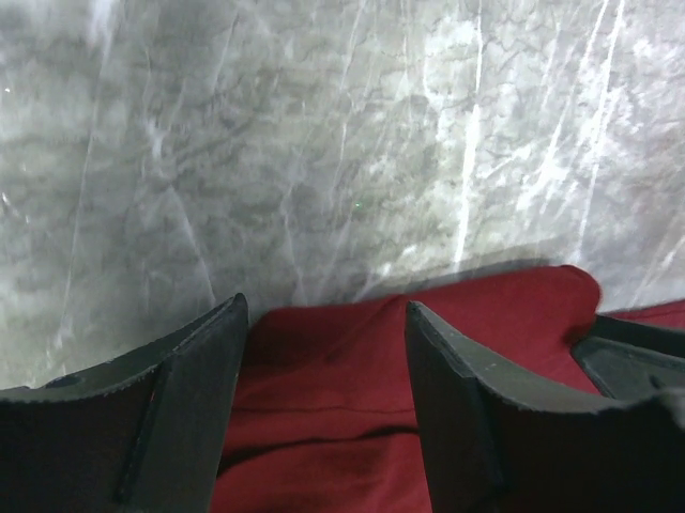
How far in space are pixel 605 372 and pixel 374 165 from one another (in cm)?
15.6

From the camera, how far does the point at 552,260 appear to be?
25.8 centimetres

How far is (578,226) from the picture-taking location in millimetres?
259

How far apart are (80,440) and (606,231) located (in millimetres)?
313

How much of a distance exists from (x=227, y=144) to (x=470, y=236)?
0.423ft

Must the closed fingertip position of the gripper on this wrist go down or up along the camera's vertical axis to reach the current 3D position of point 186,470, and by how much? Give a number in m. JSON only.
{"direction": "down", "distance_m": 0.031}

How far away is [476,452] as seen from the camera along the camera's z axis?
0.233 ft

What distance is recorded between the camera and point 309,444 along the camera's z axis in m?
0.196

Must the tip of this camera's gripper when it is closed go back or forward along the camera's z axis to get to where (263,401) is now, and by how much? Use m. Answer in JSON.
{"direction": "forward", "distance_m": 0.024}

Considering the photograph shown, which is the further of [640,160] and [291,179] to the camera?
[640,160]

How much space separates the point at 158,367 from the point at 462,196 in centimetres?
15.5

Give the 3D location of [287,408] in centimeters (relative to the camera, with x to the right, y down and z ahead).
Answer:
(-2.3, 6.5, 18.2)

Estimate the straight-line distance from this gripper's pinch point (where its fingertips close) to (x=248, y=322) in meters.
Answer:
0.032

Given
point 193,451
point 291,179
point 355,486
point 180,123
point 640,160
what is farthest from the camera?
point 640,160

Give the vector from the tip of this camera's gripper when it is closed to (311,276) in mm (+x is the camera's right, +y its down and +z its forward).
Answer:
(-6, -11, 18)

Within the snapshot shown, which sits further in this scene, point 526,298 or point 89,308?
point 526,298

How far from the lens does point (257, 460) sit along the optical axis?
7.10 inches

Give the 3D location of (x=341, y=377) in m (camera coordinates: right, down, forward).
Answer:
(0.000, 0.052, 0.183)

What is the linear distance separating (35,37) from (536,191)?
0.219 metres

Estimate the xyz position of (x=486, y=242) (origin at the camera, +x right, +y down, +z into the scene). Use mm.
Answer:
(76, -9, 218)

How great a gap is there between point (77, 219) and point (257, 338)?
7.4 cm

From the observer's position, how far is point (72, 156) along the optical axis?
0.112 meters

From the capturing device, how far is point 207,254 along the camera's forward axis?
0.465ft

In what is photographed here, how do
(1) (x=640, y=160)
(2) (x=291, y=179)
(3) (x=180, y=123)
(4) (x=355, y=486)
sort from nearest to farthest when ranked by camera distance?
(3) (x=180, y=123) → (2) (x=291, y=179) → (4) (x=355, y=486) → (1) (x=640, y=160)

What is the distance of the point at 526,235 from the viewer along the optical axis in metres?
0.233

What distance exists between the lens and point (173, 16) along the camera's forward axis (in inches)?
4.43

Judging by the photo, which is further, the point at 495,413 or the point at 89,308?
the point at 89,308
